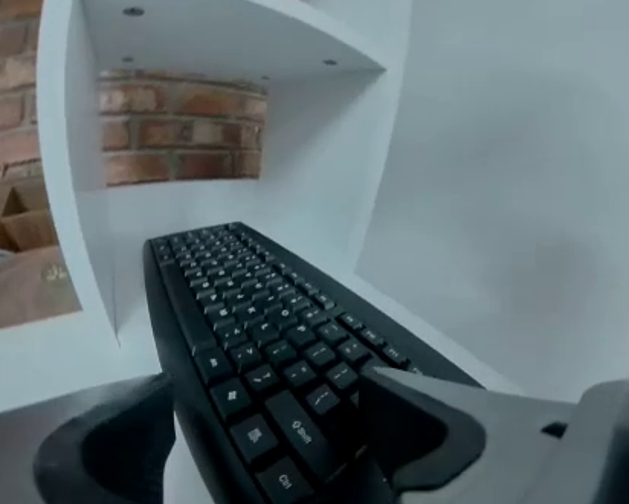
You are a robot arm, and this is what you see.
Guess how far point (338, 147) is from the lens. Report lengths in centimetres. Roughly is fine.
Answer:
The depth is 28cm.
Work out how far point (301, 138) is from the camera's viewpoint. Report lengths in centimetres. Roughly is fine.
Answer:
31cm or so.
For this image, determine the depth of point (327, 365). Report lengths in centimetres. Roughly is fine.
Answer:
About 11cm.
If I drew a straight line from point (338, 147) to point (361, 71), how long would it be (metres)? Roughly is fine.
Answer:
It's about 0.09m.
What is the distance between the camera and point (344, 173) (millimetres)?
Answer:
It's about 280mm away.
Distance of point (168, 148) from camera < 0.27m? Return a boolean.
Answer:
False
